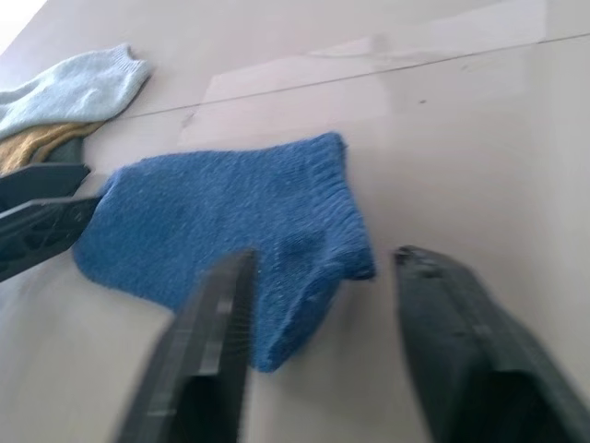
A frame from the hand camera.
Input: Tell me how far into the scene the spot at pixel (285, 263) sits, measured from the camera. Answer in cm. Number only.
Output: 11.7
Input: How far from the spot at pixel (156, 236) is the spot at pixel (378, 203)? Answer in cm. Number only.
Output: 9.5
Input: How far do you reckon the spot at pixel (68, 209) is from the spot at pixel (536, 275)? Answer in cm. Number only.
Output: 19.5
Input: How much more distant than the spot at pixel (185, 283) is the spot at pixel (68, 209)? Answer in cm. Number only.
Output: 3.8
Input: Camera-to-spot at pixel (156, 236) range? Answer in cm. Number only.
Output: 15.9
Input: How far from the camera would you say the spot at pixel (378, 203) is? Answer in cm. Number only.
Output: 13.3
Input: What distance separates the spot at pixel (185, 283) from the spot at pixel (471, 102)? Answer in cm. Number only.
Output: 12.7
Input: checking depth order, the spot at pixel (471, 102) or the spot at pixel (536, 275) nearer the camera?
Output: spot at pixel (536, 275)
